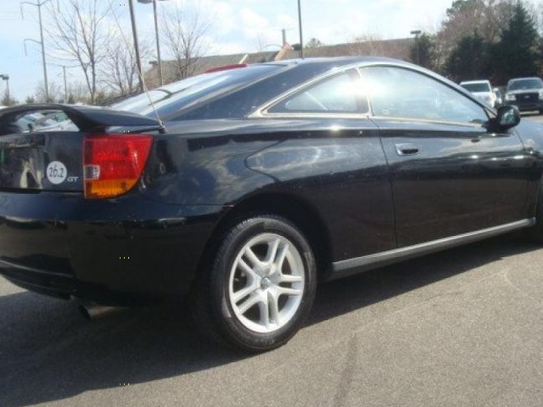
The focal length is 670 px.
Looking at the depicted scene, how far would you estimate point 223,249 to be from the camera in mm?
3275

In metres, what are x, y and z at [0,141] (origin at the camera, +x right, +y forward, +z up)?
(-1.49, 3.72, 0.34)

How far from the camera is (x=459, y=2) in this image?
76.1 meters

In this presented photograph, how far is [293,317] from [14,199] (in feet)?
5.13

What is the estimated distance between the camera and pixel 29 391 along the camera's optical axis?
3.16 m

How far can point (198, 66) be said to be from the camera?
2410 cm

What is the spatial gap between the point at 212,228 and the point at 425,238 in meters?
1.64

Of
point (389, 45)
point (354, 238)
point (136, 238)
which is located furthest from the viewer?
point (389, 45)

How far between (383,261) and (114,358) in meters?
1.64

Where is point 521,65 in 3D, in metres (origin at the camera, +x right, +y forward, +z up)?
(19.76, 52.62, 10.93)

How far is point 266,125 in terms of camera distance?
11.7ft

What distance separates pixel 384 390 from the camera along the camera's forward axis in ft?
9.82

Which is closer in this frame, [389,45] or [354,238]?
[354,238]

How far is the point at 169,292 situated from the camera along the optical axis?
10.4 feet

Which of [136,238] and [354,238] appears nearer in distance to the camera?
[136,238]

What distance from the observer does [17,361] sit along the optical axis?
357cm

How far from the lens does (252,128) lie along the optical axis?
3497 millimetres

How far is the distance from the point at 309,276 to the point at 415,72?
1792mm

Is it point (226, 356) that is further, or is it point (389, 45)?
point (389, 45)

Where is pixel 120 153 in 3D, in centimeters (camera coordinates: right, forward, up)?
(-70, 310, 23)

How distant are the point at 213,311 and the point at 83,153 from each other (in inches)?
38.2

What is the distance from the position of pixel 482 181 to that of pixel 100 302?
2775mm

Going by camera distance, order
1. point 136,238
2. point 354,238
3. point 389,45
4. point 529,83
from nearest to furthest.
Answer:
point 136,238 → point 354,238 → point 529,83 → point 389,45
